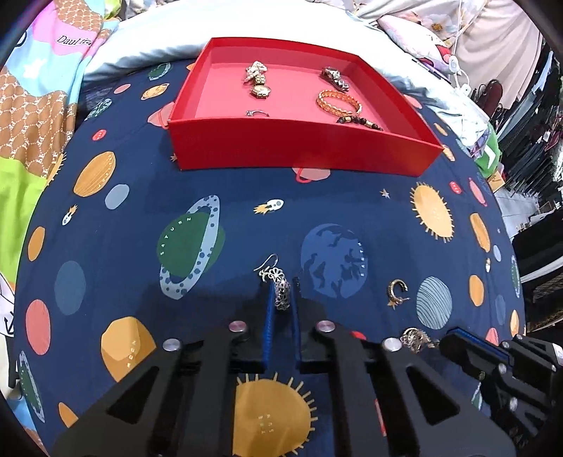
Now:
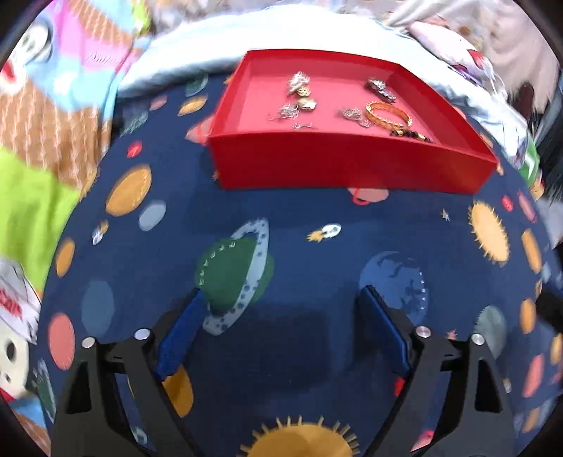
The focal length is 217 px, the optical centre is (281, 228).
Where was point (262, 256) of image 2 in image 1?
[214, 226]
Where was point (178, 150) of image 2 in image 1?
[140, 134]
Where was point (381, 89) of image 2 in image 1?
[335, 78]
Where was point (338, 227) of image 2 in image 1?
[281, 201]
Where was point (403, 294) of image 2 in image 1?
[342, 261]
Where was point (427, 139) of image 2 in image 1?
[374, 125]
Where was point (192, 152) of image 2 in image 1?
[153, 135]
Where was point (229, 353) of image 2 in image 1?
[189, 315]
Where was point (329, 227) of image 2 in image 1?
[273, 201]
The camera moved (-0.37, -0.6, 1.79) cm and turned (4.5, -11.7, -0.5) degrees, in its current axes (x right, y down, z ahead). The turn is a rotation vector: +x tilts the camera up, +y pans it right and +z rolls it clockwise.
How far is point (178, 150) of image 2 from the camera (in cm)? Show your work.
In image 1: (140, 134)
Lens distortion: too large to triangulate
Depth ≈ 18.0 cm
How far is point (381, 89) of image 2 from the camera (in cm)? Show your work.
In image 1: (335, 78)
Lens distortion: too large to triangulate
Depth ≈ 23.4 cm
